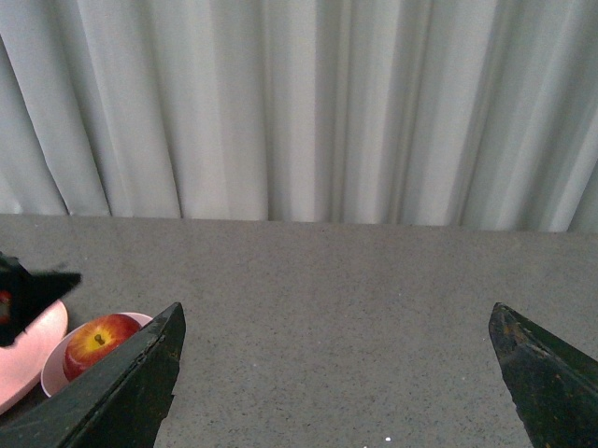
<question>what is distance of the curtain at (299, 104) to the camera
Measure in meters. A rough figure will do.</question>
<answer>0.63 meters</answer>
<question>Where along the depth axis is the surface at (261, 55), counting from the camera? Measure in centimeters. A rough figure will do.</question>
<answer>60 centimeters</answer>
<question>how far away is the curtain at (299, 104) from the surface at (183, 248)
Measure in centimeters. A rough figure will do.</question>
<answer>32 centimeters</answer>
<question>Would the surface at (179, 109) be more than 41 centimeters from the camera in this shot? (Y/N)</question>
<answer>Y</answer>
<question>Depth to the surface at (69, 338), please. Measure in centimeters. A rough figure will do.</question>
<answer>42 centimeters</answer>
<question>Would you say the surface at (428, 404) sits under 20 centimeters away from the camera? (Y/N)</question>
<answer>N</answer>
